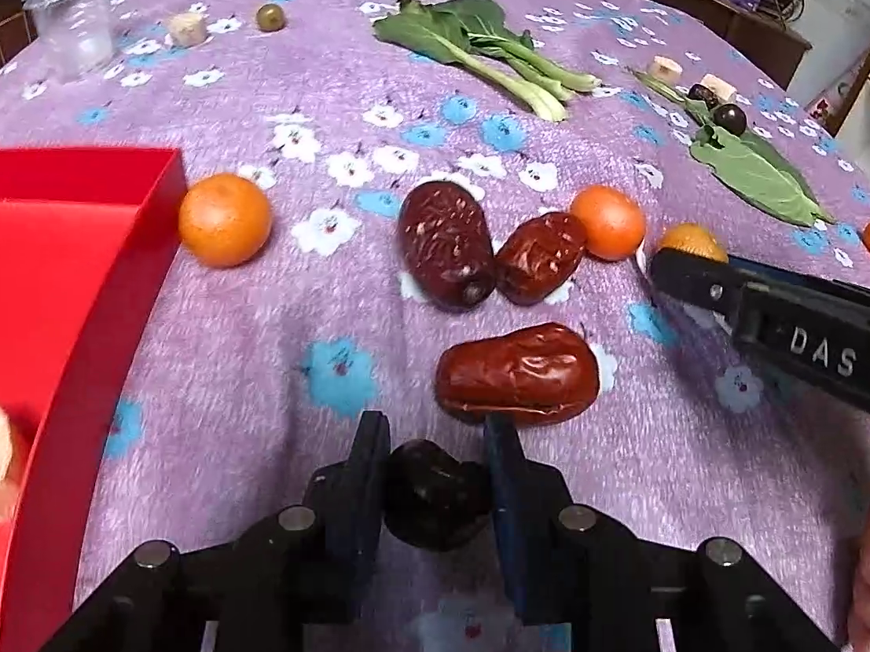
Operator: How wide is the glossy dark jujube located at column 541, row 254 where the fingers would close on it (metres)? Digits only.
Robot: 0.026
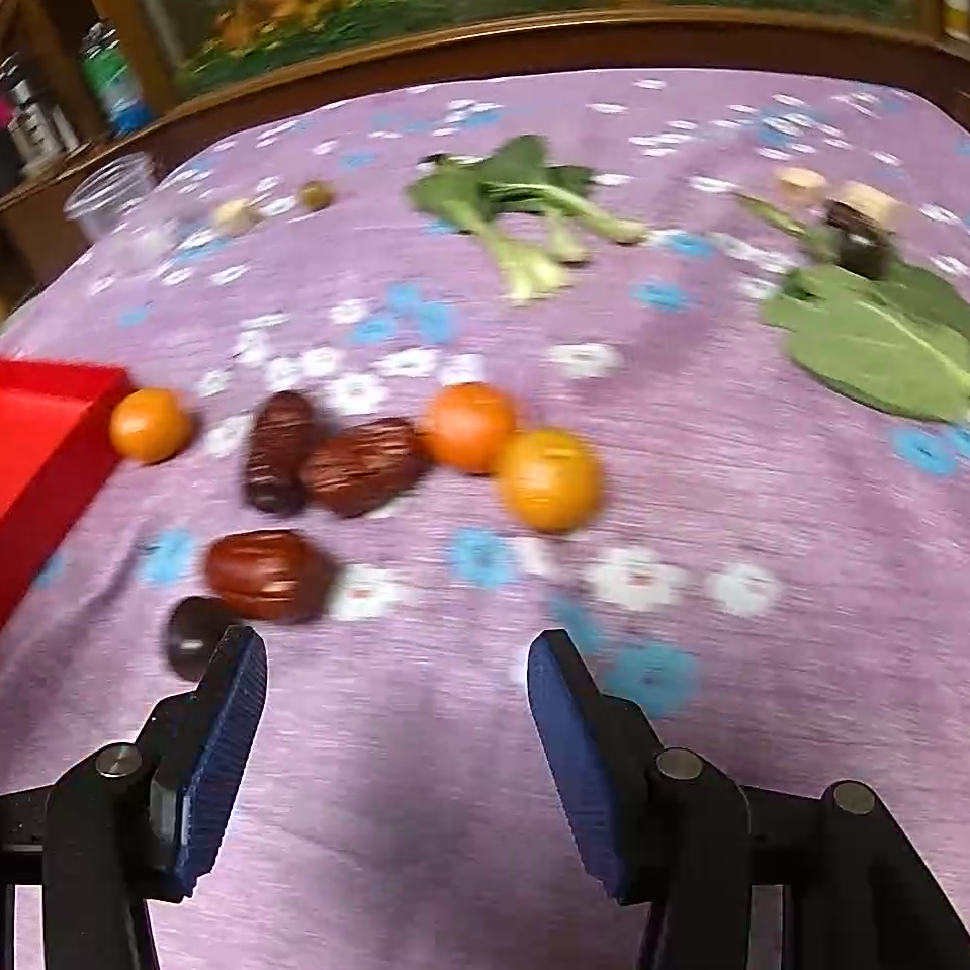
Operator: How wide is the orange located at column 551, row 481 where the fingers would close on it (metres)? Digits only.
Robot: 0.032
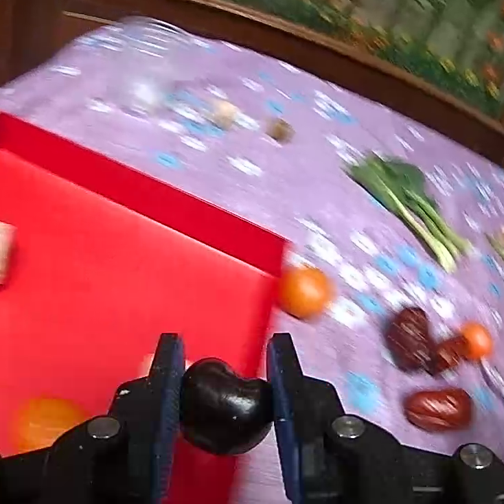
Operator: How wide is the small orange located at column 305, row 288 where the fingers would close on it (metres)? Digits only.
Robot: 0.036
